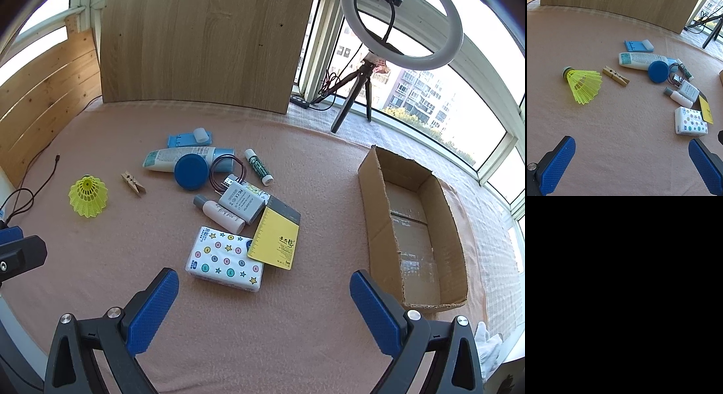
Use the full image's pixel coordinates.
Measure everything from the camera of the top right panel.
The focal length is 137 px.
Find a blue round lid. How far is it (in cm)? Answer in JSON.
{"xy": [658, 71], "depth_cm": 29.4}
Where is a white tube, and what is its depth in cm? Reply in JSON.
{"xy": [640, 61], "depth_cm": 29.4}
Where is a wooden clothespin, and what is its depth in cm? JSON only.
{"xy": [615, 75], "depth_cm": 27.2}
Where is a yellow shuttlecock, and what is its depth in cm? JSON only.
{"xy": [585, 85], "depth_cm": 24.0}
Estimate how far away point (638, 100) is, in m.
0.274
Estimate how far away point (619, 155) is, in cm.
21.4
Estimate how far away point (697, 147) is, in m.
0.091
